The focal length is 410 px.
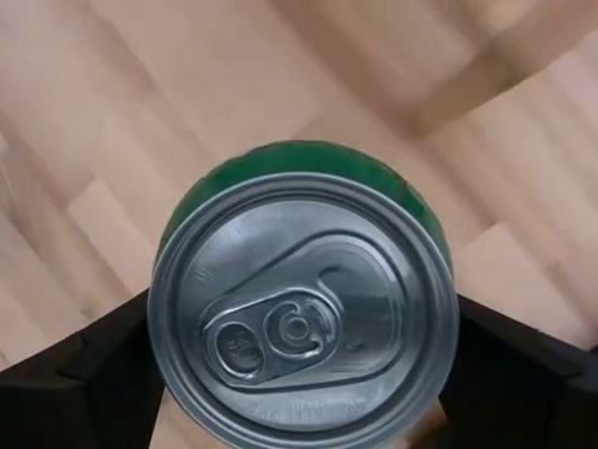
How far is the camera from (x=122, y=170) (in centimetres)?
33.4

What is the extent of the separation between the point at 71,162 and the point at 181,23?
0.496ft

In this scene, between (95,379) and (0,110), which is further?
(0,110)

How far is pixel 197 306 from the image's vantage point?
8.1 centimetres

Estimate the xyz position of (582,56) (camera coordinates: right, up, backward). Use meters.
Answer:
(0.200, 0.119, -0.308)

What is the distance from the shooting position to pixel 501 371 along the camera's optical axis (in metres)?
0.074

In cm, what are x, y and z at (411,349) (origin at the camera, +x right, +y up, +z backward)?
(2.2, -2.5, -8.3)

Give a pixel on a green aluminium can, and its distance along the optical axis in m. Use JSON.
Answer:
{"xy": [302, 312], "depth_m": 0.082}

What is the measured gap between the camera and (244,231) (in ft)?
0.260

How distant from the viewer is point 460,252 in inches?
12.72

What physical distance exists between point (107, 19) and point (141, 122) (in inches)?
3.61

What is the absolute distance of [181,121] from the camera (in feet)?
1.078

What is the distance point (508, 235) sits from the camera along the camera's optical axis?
32.0 centimetres

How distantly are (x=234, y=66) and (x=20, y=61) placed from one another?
0.194m

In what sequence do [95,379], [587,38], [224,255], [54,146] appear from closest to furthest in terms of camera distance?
[95,379] → [224,255] → [587,38] → [54,146]

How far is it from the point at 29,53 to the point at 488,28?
1.231 ft

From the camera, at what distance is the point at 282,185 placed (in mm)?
78

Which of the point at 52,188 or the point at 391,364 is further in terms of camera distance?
the point at 52,188
